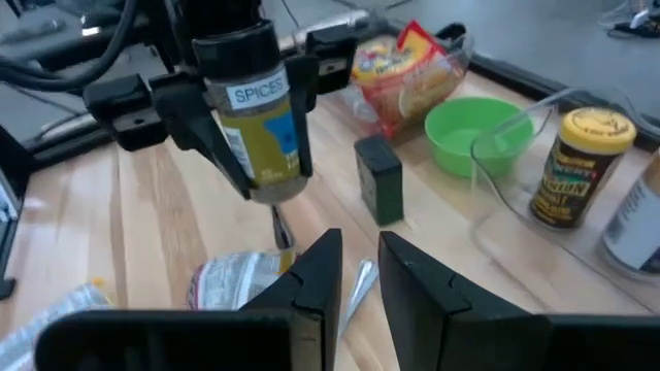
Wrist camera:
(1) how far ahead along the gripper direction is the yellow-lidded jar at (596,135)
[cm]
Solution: 15.7 cm
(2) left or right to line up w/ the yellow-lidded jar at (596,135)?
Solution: right
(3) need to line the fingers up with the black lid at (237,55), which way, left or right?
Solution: left
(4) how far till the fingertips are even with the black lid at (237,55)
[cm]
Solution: 8.6 cm
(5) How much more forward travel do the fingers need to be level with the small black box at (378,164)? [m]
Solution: 0.211 m
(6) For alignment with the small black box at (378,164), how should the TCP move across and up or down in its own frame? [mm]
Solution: 35 mm to the right and 36 mm down
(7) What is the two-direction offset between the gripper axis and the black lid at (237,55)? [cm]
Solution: 5.8 cm to the left and 5.9 cm up
